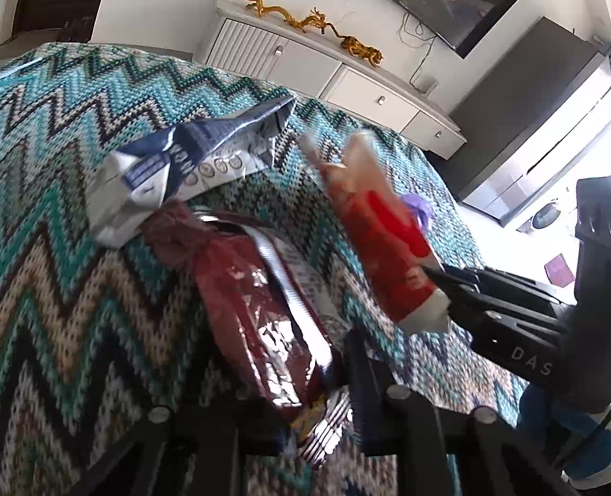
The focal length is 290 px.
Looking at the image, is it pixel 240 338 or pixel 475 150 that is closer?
pixel 240 338

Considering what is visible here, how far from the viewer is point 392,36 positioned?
4.251ft

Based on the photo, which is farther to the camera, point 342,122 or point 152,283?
point 342,122

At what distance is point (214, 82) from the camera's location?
0.24 metres

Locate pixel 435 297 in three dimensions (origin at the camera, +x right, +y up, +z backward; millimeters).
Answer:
(62, -24, -127)

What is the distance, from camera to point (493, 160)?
5.368 feet

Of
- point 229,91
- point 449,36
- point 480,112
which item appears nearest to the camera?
point 229,91

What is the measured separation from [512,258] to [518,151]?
3.304 feet

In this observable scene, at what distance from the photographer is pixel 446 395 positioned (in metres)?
0.16

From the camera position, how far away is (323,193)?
21.9 cm

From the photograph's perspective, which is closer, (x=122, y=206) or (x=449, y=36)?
(x=122, y=206)

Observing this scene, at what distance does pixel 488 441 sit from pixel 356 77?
4.930ft

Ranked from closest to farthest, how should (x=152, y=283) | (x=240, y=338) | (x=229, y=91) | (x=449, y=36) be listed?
1. (x=240, y=338)
2. (x=152, y=283)
3. (x=229, y=91)
4. (x=449, y=36)

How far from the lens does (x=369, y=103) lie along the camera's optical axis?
4.594 ft

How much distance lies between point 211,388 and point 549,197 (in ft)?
10.54

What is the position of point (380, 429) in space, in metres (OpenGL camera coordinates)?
(0.020, -0.049, -0.065)

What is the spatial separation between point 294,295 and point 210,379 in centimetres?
5.0

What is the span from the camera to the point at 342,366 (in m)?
0.10

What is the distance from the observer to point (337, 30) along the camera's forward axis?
3.977 ft

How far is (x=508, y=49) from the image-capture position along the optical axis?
1.37 m

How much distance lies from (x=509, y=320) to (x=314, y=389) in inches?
3.46

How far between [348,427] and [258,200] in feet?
0.46

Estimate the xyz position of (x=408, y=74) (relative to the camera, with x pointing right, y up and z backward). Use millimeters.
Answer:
(649, 1148, -1554)
